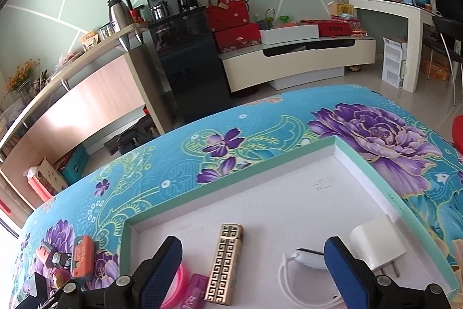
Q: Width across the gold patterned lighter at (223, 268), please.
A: 2.2cm
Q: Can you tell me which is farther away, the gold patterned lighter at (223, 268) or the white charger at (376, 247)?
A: the gold patterned lighter
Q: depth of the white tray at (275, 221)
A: 21.0cm
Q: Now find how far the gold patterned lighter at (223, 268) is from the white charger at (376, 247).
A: 13.4cm
